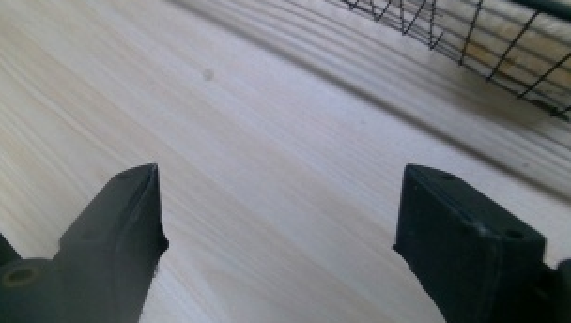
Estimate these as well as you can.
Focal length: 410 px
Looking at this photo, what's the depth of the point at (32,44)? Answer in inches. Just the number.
9.8

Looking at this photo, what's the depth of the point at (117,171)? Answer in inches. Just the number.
8.5

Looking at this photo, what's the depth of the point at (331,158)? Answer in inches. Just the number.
7.3

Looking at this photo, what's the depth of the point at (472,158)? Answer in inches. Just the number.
6.7

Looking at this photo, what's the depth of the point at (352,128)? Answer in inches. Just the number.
7.3

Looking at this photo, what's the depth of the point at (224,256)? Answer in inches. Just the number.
7.6

